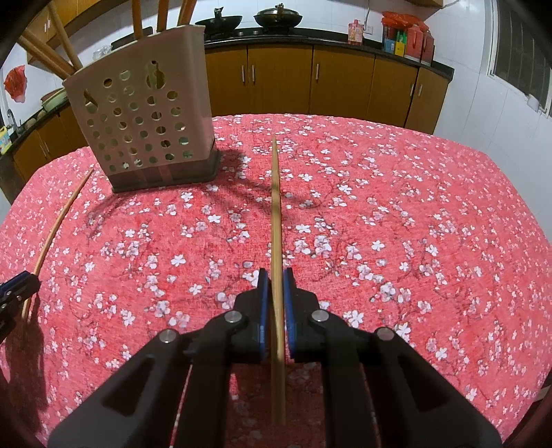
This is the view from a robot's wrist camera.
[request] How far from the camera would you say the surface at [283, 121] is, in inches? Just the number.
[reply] 10.9
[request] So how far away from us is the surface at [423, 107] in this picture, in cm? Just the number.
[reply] 114.5
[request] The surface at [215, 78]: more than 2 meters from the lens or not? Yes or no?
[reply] No
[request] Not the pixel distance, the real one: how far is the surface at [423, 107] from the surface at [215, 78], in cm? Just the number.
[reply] 149.8
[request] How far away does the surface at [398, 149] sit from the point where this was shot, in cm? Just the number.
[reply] 24.6
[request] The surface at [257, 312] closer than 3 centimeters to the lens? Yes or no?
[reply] No
